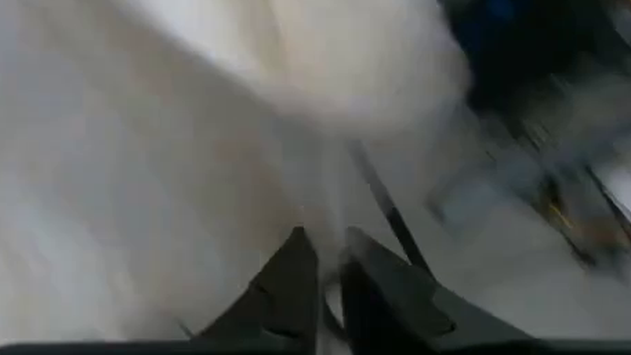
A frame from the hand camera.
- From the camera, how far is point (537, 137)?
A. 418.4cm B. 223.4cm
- B.
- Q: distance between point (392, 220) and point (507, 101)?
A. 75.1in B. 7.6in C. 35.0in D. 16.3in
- C.
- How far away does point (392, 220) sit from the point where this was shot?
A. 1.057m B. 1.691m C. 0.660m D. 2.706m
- B.
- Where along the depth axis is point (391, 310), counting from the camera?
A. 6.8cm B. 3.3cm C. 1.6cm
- A.
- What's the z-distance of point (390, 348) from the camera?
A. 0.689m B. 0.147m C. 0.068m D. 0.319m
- C.
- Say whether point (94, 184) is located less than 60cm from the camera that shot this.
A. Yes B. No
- A.
